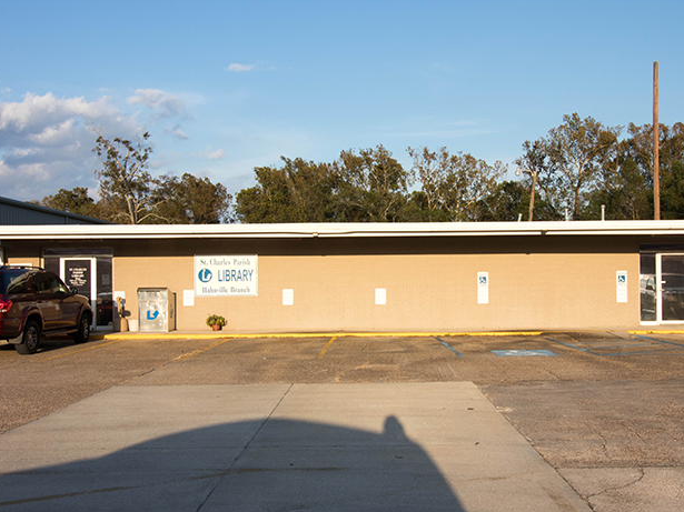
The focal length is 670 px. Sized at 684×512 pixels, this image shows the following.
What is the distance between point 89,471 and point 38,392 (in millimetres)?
4766

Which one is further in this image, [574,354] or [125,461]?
[574,354]

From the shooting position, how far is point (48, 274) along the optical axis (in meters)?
16.8

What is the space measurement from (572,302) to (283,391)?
12915 millimetres

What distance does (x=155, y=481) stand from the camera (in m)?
5.84

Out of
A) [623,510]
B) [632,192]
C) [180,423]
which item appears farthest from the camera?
[632,192]

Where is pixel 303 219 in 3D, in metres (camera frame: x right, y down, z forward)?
(-3.04, -2.88, 53.75)

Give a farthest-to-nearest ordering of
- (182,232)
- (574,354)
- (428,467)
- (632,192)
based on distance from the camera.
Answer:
(632,192)
(182,232)
(574,354)
(428,467)

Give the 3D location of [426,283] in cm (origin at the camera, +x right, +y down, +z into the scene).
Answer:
(260, 86, 2048)

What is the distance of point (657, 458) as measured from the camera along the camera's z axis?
608 cm

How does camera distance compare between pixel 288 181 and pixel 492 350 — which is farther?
pixel 288 181

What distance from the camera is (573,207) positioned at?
5291cm

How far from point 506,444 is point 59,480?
4.21 metres

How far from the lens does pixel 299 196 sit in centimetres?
5540

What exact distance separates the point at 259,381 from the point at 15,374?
4692mm

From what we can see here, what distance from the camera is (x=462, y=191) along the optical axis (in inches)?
2161

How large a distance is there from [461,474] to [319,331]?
45.3 ft

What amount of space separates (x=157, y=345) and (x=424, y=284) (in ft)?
26.3

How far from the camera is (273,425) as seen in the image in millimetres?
7784

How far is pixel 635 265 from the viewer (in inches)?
795

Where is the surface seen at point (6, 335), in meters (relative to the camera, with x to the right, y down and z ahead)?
(-7.06, 1.70, 14.62)

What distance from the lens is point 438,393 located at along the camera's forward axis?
9.46 metres

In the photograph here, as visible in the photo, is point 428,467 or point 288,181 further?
point 288,181
